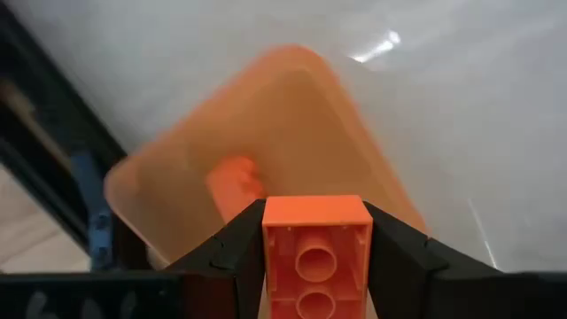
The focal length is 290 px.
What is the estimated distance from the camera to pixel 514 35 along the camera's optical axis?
158mm

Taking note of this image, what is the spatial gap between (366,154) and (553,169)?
12.3cm

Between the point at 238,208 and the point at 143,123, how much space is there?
0.092 metres

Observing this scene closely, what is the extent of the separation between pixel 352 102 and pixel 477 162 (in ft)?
0.310

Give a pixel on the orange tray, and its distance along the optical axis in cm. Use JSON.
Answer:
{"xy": [292, 115], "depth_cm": 18.8}

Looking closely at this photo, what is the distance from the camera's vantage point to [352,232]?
83mm

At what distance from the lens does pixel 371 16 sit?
0.527 feet

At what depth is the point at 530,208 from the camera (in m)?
0.201

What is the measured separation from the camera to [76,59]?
0.605 feet

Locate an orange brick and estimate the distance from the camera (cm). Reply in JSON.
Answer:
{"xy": [317, 257], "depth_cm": 8.5}

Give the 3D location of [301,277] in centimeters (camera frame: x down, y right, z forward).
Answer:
(3.5, 0.5, 8.5)

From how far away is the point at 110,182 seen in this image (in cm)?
19.6

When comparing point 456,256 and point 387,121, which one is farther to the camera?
point 387,121

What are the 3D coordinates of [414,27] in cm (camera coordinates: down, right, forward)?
(-7.6, 7.2, 16.1)

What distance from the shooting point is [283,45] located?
17.1cm

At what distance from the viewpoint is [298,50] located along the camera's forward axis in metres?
0.171

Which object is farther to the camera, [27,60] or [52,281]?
[27,60]

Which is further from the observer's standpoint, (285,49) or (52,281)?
(285,49)

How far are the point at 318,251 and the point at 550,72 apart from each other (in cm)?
18.2
